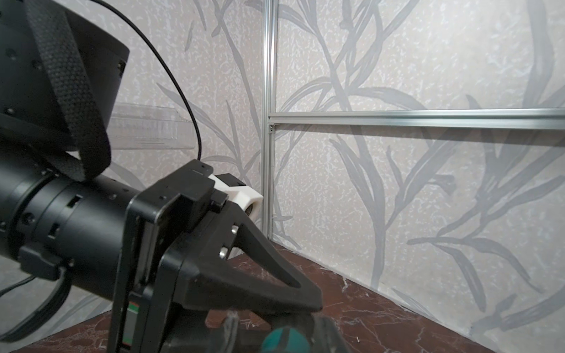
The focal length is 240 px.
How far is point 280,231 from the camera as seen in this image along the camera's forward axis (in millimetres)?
841

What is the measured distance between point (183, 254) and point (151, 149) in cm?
54.3

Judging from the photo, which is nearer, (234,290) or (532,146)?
(234,290)

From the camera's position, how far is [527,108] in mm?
411

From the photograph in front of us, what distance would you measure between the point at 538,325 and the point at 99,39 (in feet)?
2.264

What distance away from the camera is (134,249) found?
0.329 feet

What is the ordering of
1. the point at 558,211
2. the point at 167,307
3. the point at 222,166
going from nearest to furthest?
1. the point at 167,307
2. the point at 558,211
3. the point at 222,166

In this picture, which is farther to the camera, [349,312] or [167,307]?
[349,312]

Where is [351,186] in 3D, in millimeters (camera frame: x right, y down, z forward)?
(181, 26, 642)

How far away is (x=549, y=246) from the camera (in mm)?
410

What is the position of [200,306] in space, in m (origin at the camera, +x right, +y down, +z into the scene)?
(-0.038, 0.056, 0.107)

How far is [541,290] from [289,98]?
677mm

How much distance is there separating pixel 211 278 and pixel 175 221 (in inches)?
1.27

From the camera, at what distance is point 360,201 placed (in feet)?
2.067

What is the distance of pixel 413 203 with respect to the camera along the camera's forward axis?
0.545 meters

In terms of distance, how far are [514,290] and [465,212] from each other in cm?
14.8

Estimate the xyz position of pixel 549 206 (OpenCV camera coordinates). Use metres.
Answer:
(0.438, 0.048, 0.406)

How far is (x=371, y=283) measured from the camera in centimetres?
62.4

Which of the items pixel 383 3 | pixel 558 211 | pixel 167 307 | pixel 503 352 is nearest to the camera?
pixel 167 307

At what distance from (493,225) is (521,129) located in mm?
162

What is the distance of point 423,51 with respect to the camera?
19.82 inches

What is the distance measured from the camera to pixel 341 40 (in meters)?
0.621

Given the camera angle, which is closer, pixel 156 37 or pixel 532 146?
pixel 532 146
